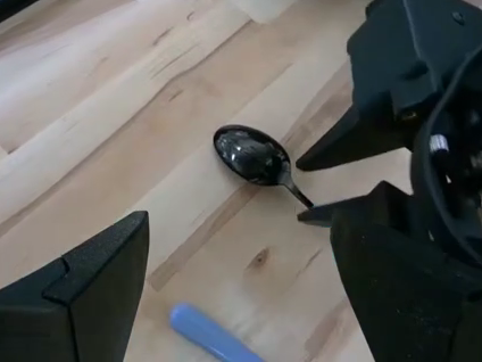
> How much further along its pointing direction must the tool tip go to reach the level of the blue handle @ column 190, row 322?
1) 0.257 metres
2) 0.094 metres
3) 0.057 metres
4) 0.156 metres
2
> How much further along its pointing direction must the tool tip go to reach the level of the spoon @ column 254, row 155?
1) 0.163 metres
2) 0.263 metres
1
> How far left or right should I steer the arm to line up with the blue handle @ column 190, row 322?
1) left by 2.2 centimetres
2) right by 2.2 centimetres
1
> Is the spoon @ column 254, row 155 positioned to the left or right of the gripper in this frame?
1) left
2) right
2
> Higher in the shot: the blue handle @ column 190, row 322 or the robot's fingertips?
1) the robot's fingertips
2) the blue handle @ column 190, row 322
1
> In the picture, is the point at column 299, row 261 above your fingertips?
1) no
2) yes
1
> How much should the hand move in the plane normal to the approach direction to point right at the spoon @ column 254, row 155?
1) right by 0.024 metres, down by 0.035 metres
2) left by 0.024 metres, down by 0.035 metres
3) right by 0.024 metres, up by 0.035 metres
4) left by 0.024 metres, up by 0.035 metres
1
